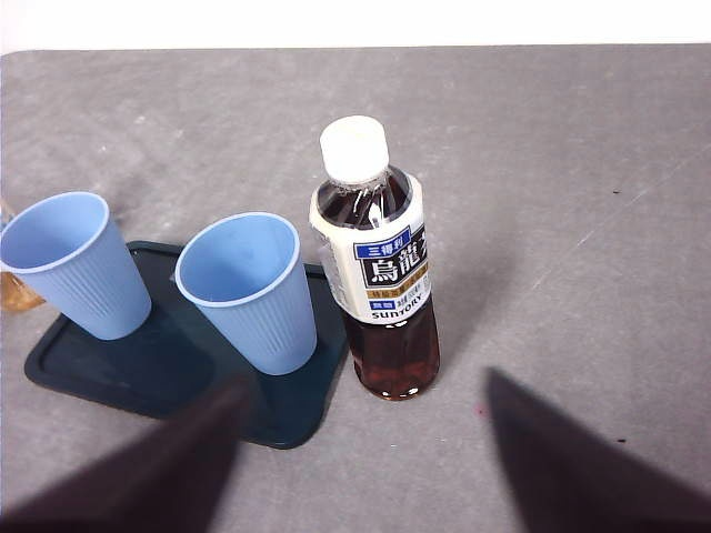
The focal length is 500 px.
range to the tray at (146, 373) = 400 mm.
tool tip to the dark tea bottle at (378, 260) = 140 mm.
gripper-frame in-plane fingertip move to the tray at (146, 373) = Left 174 mm and down 153 mm.
